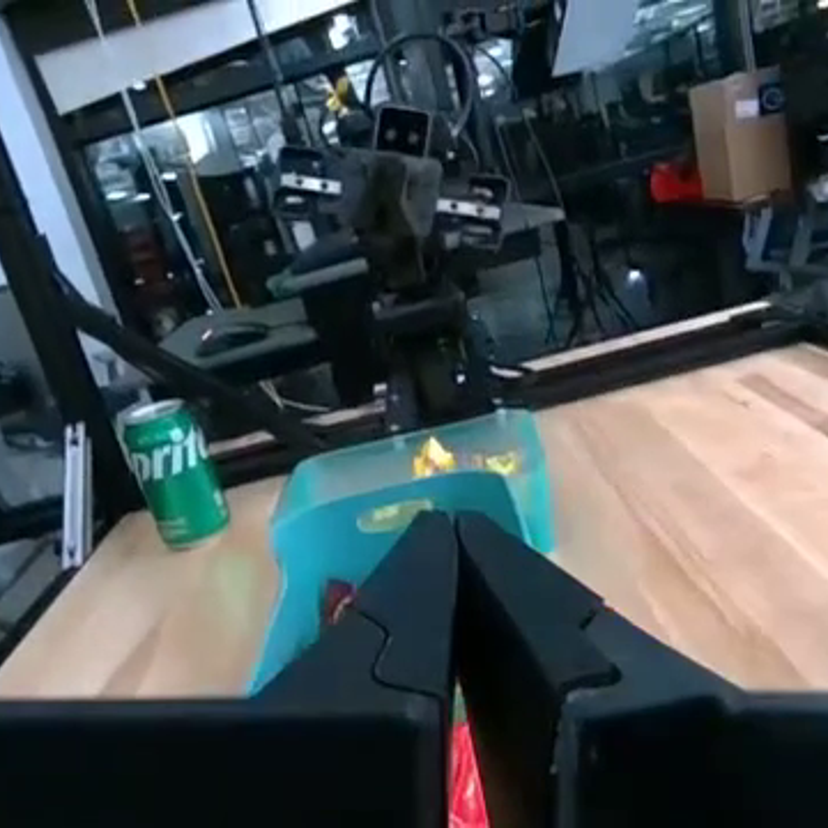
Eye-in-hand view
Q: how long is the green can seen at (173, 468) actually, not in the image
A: Around 12.8 cm
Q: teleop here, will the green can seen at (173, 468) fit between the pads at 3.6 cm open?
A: Nope
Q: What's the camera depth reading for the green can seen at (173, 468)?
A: Around 63.3 cm
